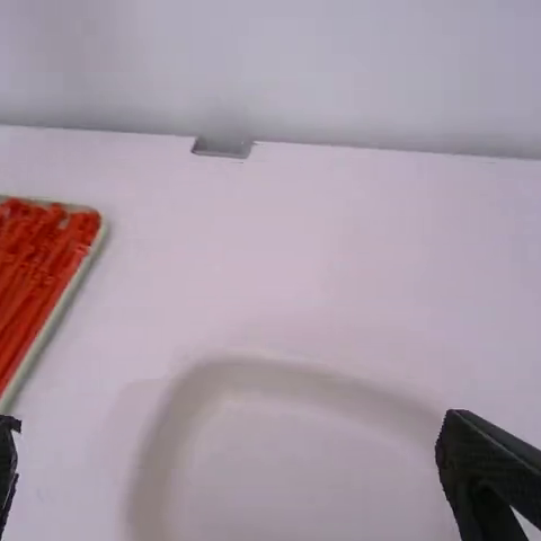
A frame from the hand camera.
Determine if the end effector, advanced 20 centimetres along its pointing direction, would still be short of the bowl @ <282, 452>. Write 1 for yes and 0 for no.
0
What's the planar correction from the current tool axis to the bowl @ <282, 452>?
Right by 3.4 centimetres; down by 15.1 centimetres.
